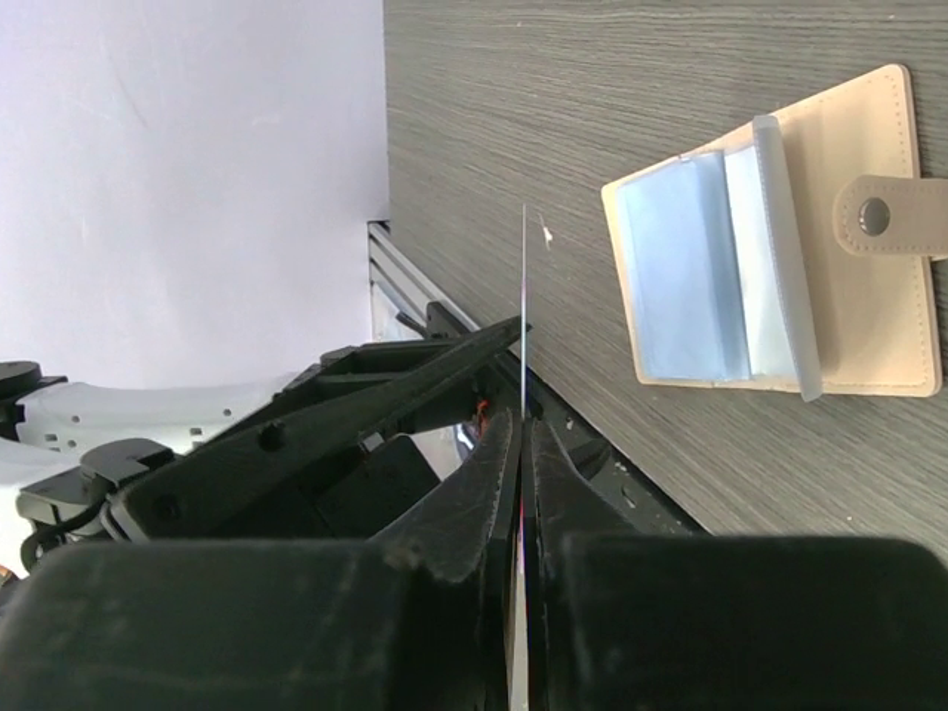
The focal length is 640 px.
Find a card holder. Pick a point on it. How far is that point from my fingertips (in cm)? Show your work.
Where the fingertips would meet: at (519, 430), depth ≈ 14.9 cm
Card holder: at (849, 317), depth ≈ 22.2 cm
Forward = object depth − fingertip depth = 22.2 − 14.9 = 7.3 cm
Right of the fingertips ≈ 11.3 cm
Down from the fingertips ≈ -3.1 cm
Straight-line distance = √(forward² + right² + down²) = √(7.3² + 11.3² + (-3.1)²) = 13.8 cm
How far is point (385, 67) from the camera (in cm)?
60.3
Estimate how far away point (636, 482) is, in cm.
36.1
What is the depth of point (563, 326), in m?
0.402
